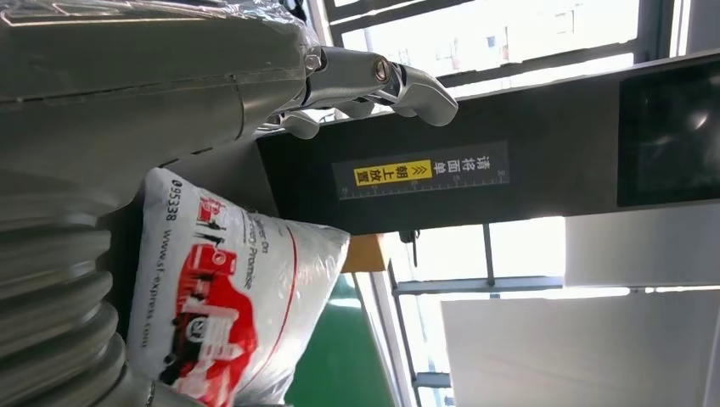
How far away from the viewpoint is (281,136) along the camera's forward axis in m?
0.477
